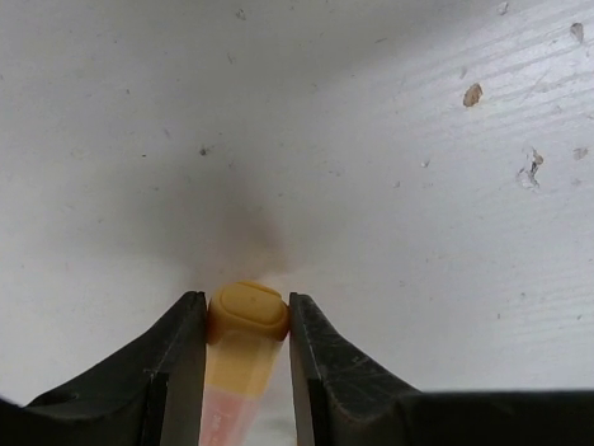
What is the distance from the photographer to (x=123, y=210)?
0.493 ft

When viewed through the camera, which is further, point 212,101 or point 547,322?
point 547,322

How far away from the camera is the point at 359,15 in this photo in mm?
114

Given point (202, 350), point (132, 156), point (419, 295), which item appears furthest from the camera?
point (419, 295)

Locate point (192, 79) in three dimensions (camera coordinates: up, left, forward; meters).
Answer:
(0.036, 0.027, 0.126)

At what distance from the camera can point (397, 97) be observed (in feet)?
0.408

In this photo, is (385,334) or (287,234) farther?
(385,334)

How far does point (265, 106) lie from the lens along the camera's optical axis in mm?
128

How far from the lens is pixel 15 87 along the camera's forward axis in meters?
0.130

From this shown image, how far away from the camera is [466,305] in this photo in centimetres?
16.1

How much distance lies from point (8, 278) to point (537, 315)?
18.1 centimetres

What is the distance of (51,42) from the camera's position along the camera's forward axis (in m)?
0.123

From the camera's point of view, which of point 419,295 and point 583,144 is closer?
point 583,144

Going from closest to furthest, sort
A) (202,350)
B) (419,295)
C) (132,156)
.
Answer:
(202,350), (132,156), (419,295)

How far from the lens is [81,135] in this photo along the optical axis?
0.137 meters

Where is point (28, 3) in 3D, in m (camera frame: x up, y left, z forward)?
(0.053, 0.065, 0.118)

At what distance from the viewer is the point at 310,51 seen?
12.0 cm

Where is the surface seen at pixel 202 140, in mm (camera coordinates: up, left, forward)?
(22, 26, 135)

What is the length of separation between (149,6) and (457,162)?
0.281 feet

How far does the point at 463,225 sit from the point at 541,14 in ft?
0.184

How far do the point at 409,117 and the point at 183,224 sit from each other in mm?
73

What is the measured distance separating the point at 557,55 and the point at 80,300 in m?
0.163

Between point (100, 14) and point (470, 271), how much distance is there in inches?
4.86
